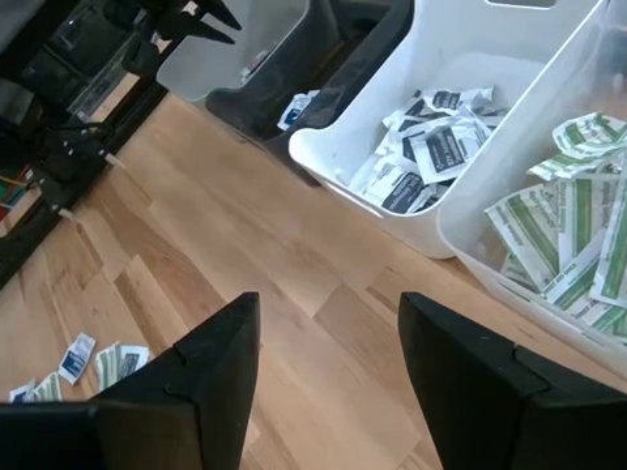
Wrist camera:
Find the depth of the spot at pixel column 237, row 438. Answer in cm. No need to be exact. It's roughly 8 cm from the lens.
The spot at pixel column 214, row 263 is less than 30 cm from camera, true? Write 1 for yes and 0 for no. 0
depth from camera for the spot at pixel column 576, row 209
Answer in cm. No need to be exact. The camera is 23 cm from the spot at pixel column 576, row 209.
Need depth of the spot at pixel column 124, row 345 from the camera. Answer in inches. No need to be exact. Roughly 17 in.
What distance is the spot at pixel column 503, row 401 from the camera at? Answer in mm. About 63 mm from the camera.
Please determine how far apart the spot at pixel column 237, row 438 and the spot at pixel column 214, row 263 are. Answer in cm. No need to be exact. Estimated: 35 cm.
